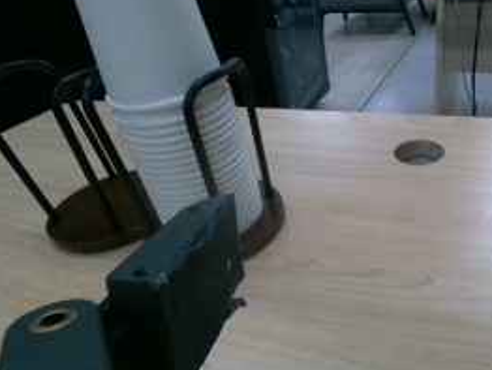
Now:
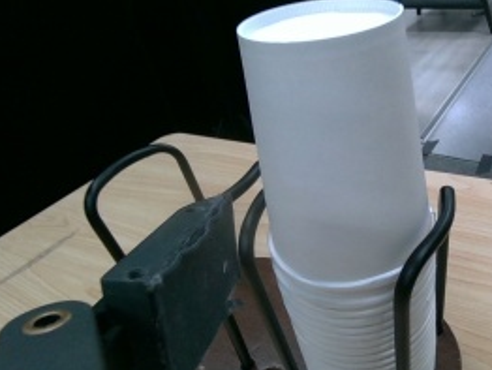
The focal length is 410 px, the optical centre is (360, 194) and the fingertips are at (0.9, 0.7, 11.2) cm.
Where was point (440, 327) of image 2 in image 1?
[269, 191]
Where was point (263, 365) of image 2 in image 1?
[130, 228]
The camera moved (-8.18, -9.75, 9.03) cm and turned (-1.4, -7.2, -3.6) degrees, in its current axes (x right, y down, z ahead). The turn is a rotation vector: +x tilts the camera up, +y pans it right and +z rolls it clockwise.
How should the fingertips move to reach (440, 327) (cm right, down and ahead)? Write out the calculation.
In image 1: (269, 191)
Lens distortion: small
Without the rotation = (269, 191) rotated by (1.4, 7.2, 3.6) degrees = (322, 177)
Parallax in y = 177 - 327 = -150 px
Pixels from centre = 177 - 194 = -17 px
Depth = (focal length * move down - pixels from centre * move ahead) / parallax = (410 * (-9.75) - (-17) * 9.03) / (-150) = (-3997.5 - (-153.51)) / (-150) = -3843.99 / (-150) = 25.6 cm
Right of the camera = (x - centre x) * depth / focal length = (440 - 360) * 25.6 / 410 = 5.0 cm
Down from the camera = (y - centre y) * depth / focal length = (327 - 194) * 25.6 / 410 = 8.3 cm
From the fingertips = (right, down, depth) - fingertips = (5.0, 8.3, 25.6) - (0.9, 0.7, 11.2) = (4.1, 7.6, 14.4) cm
Between the fingers? no
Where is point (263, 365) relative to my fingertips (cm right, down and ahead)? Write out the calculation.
In image 1: (130, 228)
Lens distortion: small
Without the rotation = (130, 228) rotated by (1.4, 7.2, 3.6) degrees = (193, 204)
Parallax in y = 204 - 365 = -161 px
Pixels from centre = 204 - 194 = 10 px
Depth = (focal length * move down - pixels from centre * move ahead) / parallax = (410 * (-9.75) - 10 * 9.03) / (-161) = (-3997.5 - 90.3) / (-161) = -4087.8 / (-161) = 25.4 cm
Right of the camera = (x - centre x) * depth / focal length = (263 - 360) * 25.4 / 410 = -6.0 cm
Down from the camera = (y - centre y) * depth / focal length = (365 - 194) * 25.4 / 410 = 10.6 cm
From the fingertips = (right, down, depth) - fingertips = (-6.0, 10.6, 25.4) - (0.9, 0.7, 11.2) = (-6.9, 9.9, 14.2) cm
Between the fingers? no
